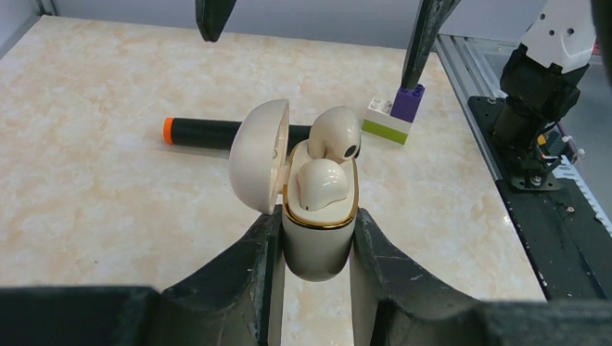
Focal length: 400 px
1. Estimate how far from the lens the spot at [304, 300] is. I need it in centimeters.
39 centimeters.
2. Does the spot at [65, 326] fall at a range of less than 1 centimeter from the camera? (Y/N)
N.
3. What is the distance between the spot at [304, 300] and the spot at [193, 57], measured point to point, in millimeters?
445 millimeters.
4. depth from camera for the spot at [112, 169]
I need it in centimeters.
47 centimeters.
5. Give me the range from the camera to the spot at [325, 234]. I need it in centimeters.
11 centimeters.
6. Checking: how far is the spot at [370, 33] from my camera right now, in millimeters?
790 millimeters.
